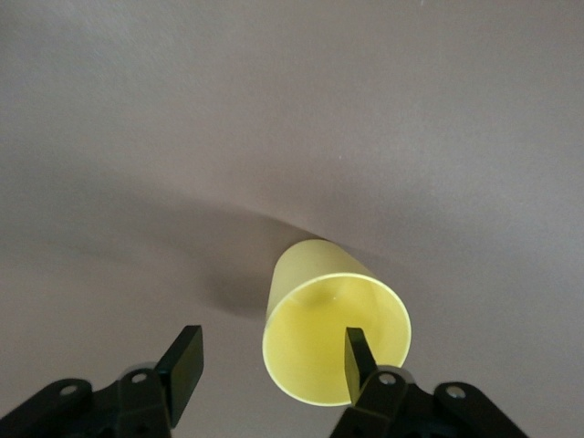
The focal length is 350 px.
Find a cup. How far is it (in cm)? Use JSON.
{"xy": [323, 292], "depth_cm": 25.2}
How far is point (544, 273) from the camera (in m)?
0.274
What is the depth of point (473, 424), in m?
0.090
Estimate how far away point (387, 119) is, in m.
0.229
